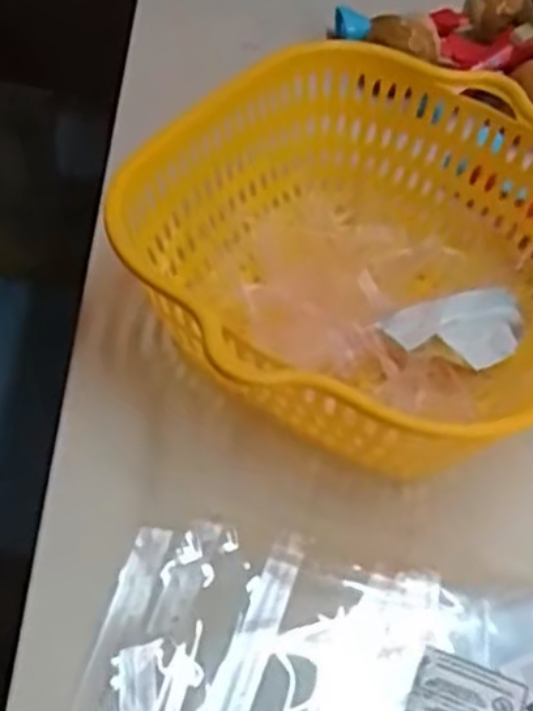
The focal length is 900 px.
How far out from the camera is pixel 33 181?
1291 millimetres

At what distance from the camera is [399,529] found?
36.6 centimetres

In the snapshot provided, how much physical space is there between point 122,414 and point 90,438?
1.8cm

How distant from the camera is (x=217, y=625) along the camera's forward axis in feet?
1.101

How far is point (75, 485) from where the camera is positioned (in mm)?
360

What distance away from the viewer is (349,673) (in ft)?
1.071

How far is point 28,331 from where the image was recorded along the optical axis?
1459 mm

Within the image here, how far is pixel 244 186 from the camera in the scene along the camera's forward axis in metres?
0.438

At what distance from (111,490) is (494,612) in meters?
0.154

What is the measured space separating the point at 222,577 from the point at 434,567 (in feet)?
0.270

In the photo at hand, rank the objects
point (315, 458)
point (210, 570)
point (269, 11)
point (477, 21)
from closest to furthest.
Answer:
point (210, 570)
point (315, 458)
point (477, 21)
point (269, 11)

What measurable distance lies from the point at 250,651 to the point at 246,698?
1.6 cm

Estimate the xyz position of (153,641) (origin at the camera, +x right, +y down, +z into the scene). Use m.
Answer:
(-0.040, 0.100, 0.327)

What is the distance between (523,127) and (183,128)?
163mm

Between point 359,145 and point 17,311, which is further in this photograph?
point 17,311

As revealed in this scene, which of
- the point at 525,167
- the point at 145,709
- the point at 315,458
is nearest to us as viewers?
the point at 145,709

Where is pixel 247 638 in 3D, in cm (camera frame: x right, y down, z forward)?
(-0.7, 10.1, 33.4)

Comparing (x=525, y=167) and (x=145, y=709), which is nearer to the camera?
(x=145, y=709)

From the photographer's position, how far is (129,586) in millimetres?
338

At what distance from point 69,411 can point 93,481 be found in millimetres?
33

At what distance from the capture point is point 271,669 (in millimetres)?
327

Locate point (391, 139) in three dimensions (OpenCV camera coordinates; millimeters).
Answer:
(65, -113, 462)
